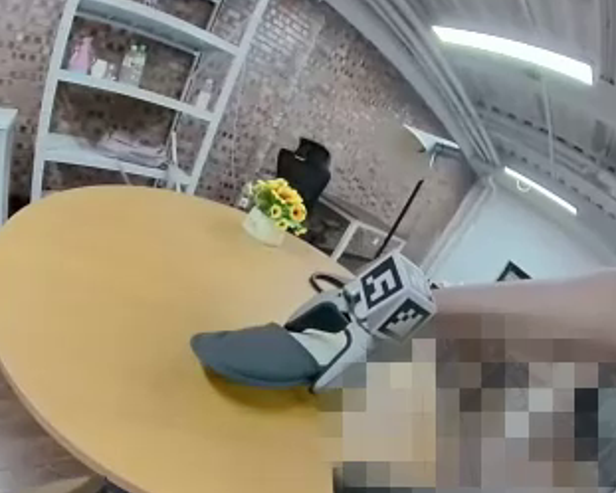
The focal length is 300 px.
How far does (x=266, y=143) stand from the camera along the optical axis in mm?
3138

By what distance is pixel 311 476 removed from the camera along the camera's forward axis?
0.983ft

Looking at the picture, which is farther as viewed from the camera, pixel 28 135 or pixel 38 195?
pixel 28 135

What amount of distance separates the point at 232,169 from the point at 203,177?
0.330 metres

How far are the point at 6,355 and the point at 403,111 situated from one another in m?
4.803

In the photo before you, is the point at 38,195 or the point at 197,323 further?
the point at 38,195

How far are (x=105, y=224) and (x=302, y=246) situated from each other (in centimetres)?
68.2

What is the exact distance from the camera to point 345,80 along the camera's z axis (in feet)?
11.101

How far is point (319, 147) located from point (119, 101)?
1.610 metres

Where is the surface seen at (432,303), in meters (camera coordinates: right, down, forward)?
(0.153, 0.064, 0.366)

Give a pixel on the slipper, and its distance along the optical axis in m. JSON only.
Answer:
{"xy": [258, 353], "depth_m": 0.353}

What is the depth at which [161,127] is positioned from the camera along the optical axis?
2.336 m

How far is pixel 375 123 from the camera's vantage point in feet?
13.245

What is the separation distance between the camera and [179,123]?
8.012 feet

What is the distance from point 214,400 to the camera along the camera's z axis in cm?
32.5

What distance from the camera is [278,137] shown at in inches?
125.90

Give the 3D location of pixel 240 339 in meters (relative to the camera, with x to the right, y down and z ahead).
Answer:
(-0.083, 0.117, 0.362)

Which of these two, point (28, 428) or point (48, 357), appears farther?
point (28, 428)
